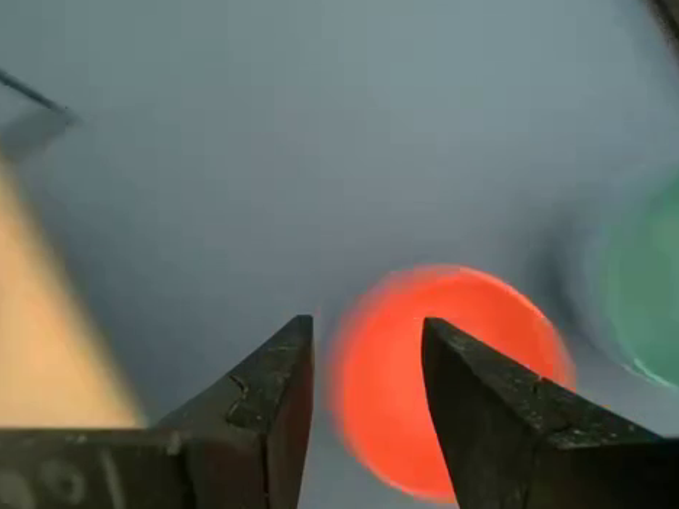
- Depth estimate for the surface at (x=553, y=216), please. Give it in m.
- Approx. 0.380 meters
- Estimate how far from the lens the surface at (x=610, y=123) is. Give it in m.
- Approx. 0.385 meters
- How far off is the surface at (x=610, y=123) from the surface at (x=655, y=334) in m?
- Approx. 0.172 meters
